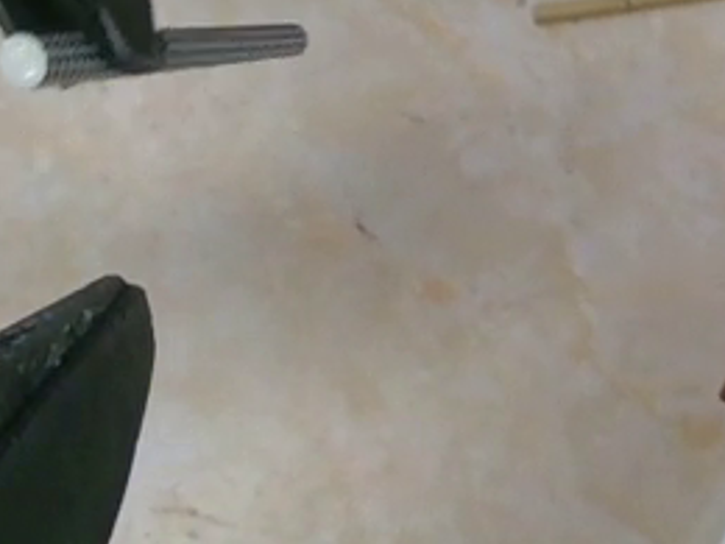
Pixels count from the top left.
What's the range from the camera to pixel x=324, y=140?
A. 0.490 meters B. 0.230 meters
A
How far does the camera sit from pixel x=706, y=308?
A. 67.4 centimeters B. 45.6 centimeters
B
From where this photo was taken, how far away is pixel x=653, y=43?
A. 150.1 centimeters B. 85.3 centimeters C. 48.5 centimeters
C
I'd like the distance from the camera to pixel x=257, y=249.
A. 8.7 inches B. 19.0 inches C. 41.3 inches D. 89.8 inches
B
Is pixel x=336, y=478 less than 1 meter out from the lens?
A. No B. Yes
B
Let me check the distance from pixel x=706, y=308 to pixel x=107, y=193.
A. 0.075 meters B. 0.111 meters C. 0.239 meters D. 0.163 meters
C
